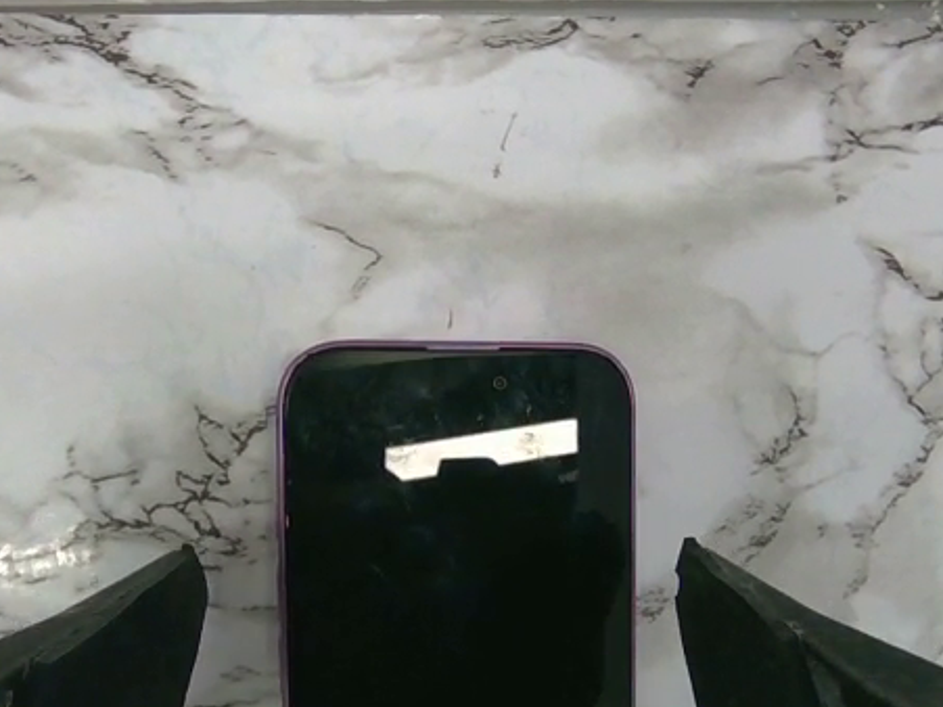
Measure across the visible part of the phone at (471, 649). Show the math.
Actual span ≈ 7.0 cm
Edge pixels: (283, 649), (630, 649)
Span in pixels = 630 − 283 = 347 px
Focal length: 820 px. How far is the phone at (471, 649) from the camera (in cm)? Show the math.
Distance from the camera = focal length × actual span ÷ span in pixels = 820 × 7.0 ÷ 347 = 16.5 cm
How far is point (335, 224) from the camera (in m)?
0.164
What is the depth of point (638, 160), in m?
0.178
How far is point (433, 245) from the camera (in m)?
0.169
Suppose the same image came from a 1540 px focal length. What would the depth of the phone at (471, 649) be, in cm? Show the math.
Distance from the camera = focal length × actual span ÷ span in pixels = 1540 × 7.0 ÷ 347 = 31.1 cm
